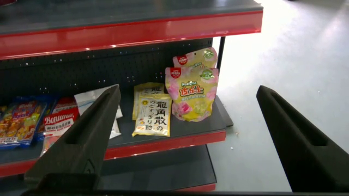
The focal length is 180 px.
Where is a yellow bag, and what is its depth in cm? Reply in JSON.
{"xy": [155, 115], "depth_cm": 67.1}
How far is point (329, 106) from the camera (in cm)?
138.4
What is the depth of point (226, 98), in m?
1.444
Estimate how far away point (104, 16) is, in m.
0.328
